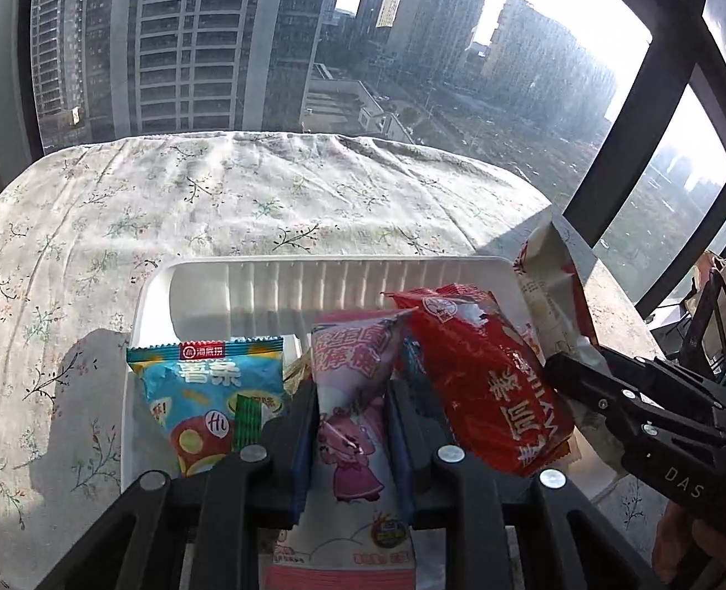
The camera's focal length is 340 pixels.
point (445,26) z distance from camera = 366 mm
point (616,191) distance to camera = 575 mm
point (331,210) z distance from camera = 305 mm
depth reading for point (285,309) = 215 mm
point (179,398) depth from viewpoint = 120 mm
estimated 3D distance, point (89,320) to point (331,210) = 222 mm
